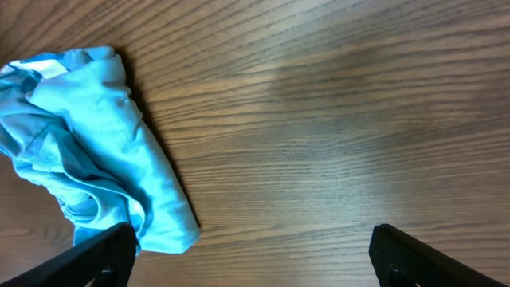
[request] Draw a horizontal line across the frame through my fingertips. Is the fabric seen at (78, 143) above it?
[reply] Yes
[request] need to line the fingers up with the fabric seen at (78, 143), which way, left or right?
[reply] Left
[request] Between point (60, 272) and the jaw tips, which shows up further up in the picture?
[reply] The jaw tips
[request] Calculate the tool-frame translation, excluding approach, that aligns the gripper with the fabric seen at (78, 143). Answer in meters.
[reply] Left: 0.165 meters / down: 0.029 meters
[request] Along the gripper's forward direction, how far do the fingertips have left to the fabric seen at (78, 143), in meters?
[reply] 0.146 meters
